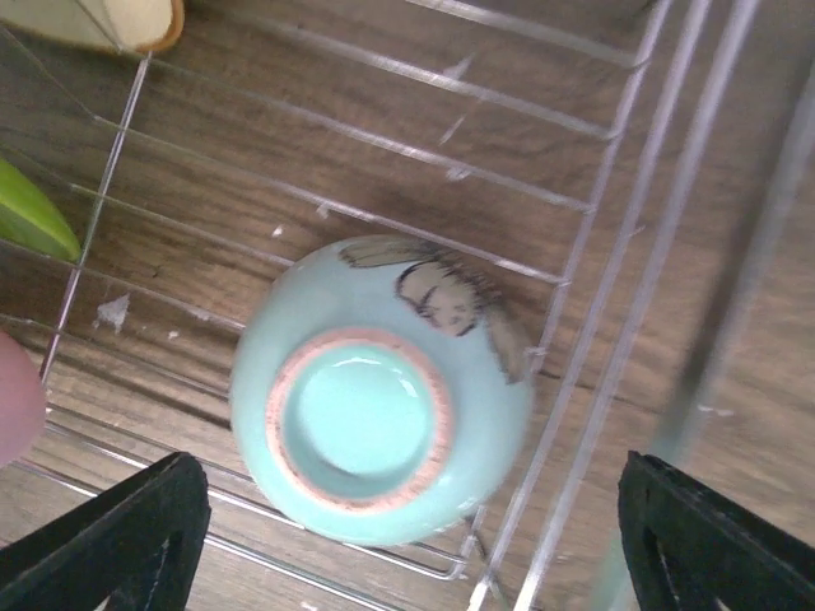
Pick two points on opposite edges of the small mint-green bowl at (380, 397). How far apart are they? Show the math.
Real size ≈ 9.8 cm
Edge pixels: (236, 354), (524, 426)
Size in pixels = √((524 − 236)² + (426 − 354)²) = 297 px
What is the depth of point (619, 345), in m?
0.220
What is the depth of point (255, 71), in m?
0.229
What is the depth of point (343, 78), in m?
0.226
